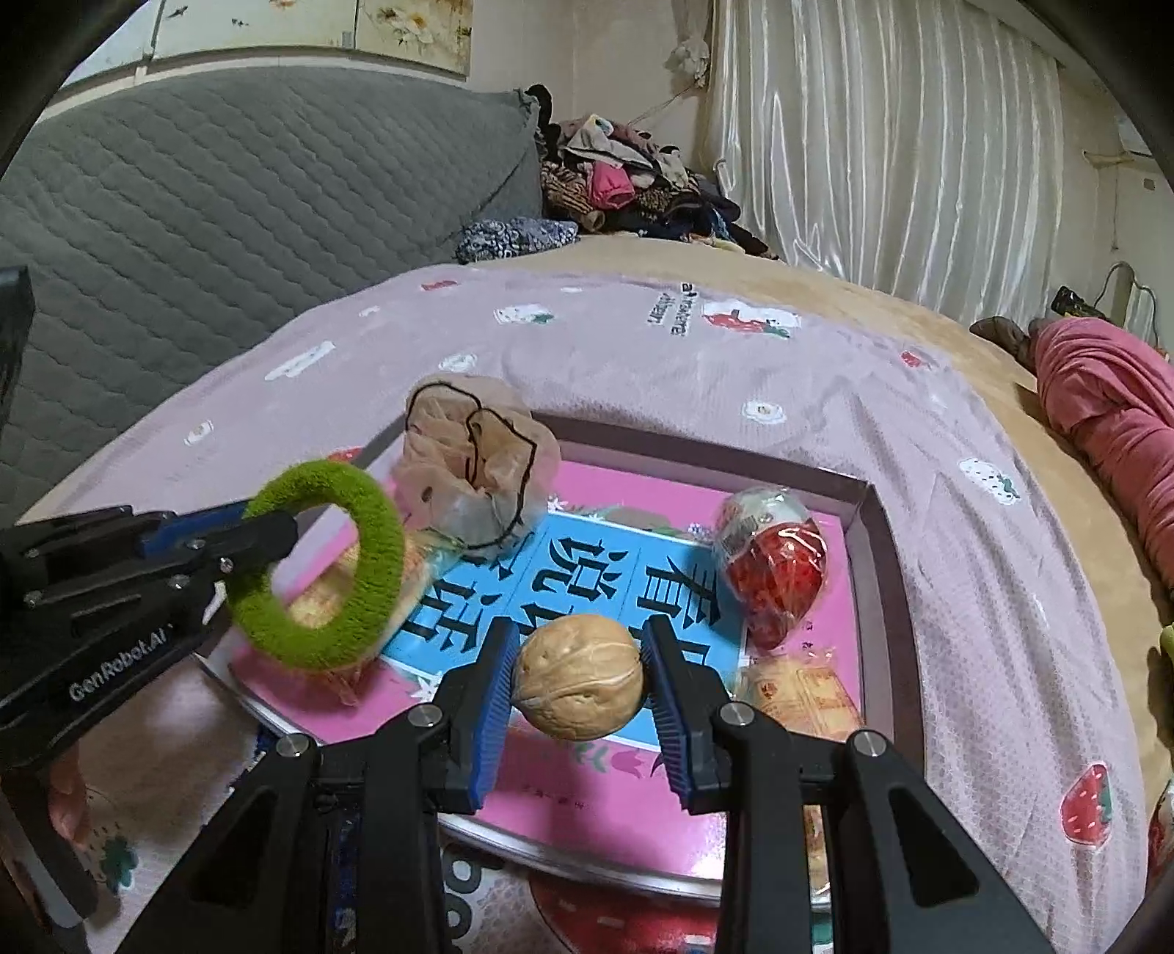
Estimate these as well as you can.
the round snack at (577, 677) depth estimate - 9.5 cm
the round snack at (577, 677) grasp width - 3.0 cm
